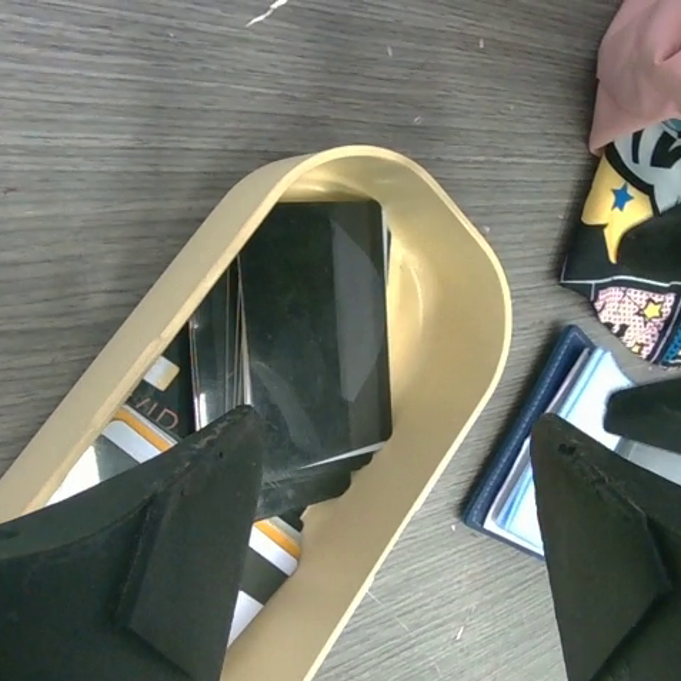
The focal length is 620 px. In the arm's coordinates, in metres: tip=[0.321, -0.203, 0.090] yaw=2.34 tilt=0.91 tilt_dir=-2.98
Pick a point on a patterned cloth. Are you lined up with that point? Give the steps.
Patterned cloth: pixel (670, 320)
Going straight down, the gripper lands at: (286, 377)
Error right in the picture ≈ 0.218 m
Error up in the picture ≈ 0.002 m
Picture right, in the arm's axes = (cos(yaw), sin(yaw)) = (cos(2.34), sin(2.34)) = (-0.696, 0.718)
Picture up, in the arm's axes = (-sin(yaw), cos(yaw)) = (-0.718, -0.696)
Move = error right × picture right + error up × picture up = 0.218 × (-0.696, 0.718) + 0.002 × (-0.718, -0.696) = (-0.153, 0.155) m
New position = tip + move = (0.321, -0.203) + (-0.153, 0.155) = (0.168, -0.048) m
Distance to move = √((-0.153)² + 0.155²) = 0.218 m
Lined up (within 0.02 m)? 0.218 ≥ 0.02, so no
